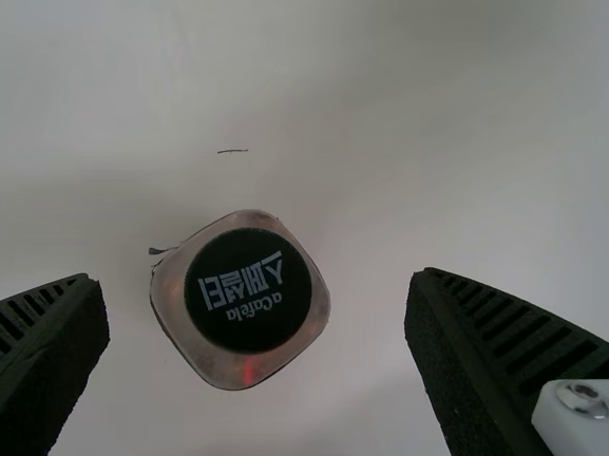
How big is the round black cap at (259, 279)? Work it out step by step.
Physical size: about 3.6 cm
Edges: (204, 335), (293, 246)
Size in the image = sqrt((293 - 204)^2 + (335 - 246)^2) = 126 px
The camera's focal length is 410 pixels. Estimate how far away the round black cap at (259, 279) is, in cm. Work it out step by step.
Distance = focal length * physical size / size in the image = 410 * 3.6 / 126 = 11.7 cm
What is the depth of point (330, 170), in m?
0.30
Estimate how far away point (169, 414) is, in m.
0.26
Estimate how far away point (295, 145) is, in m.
0.30
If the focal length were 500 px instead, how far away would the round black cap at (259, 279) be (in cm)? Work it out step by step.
Distance = focal length * physical size / size in the image = 500 * 3.6 / 126 = 14.3 cm
